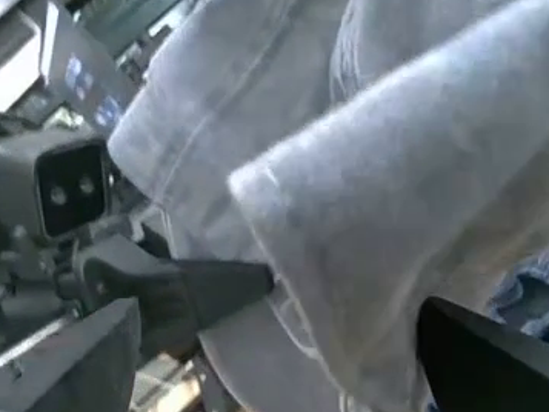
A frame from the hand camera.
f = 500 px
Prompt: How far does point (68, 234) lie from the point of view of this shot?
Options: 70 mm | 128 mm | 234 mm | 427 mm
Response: 234 mm

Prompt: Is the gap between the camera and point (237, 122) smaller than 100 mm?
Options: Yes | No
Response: No

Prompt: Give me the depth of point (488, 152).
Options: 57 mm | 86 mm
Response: 86 mm

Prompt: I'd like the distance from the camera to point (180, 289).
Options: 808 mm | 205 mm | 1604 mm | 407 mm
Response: 205 mm

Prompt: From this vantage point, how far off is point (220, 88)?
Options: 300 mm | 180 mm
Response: 180 mm

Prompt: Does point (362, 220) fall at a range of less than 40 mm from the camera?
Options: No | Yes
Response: No

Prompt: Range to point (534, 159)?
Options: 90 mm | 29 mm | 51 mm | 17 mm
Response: 90 mm

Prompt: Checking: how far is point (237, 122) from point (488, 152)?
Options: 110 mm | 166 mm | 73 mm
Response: 110 mm

